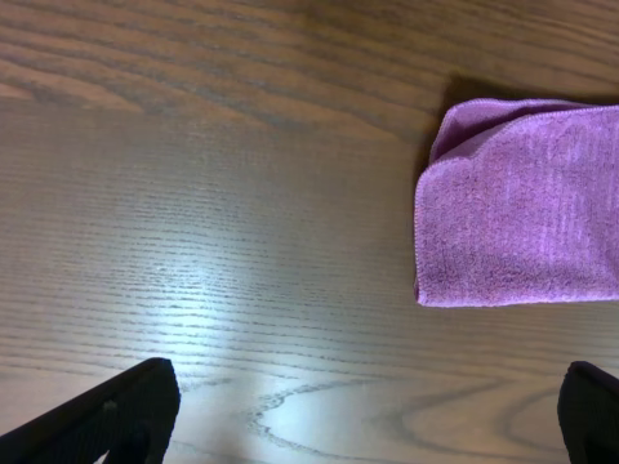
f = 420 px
Query: The purple terry cloth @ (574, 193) - right of the hand or not? (yes/no)
Result: yes
Query: Tool tip moves 16 cm along its heading. Still short of the purple terry cloth afterwards? (yes/no)
Result: yes
